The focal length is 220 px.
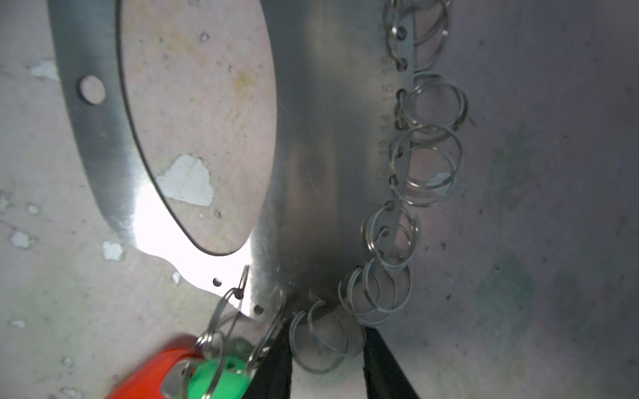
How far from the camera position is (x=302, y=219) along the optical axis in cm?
9.0

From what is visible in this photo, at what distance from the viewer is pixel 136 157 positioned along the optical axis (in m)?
0.081

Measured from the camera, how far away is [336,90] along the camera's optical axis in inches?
3.31

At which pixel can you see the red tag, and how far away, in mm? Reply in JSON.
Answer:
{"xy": [152, 373], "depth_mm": 90}

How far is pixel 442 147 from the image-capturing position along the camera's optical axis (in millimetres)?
91

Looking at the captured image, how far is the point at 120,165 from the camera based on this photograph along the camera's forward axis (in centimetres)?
8.1

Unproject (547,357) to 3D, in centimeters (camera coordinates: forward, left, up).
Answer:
(11.4, -11.3, -7.0)

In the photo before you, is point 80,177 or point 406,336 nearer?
point 80,177

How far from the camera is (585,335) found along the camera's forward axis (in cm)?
11.4

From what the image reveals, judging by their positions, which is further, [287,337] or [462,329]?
[462,329]

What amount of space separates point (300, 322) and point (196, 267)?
0.157 ft

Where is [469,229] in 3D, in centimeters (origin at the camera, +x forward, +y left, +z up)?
(9.8, -6.3, -0.8)

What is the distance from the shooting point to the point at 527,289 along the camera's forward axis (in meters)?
0.106

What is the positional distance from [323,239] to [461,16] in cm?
9.5

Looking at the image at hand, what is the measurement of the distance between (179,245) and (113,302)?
0.034m

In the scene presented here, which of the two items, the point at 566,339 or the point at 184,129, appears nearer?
the point at 184,129

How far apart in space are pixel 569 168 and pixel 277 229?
128 mm

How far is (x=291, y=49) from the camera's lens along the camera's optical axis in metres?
0.080
